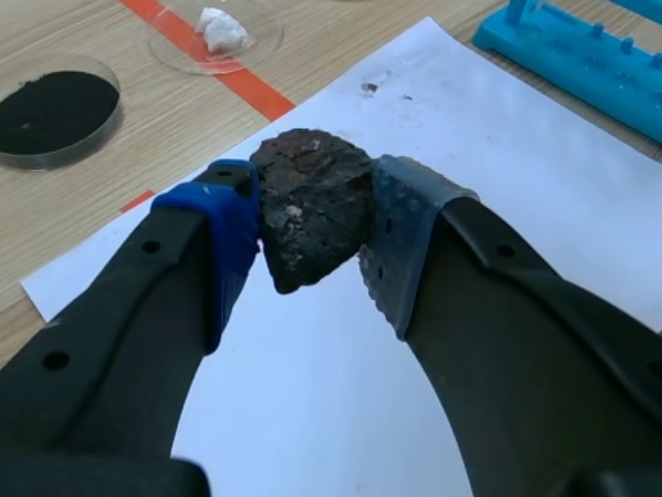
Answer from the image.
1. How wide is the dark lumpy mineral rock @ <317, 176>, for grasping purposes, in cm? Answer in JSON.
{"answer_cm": 2.7}
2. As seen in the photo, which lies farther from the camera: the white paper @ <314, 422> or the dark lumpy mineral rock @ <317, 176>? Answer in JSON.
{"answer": "white paper"}
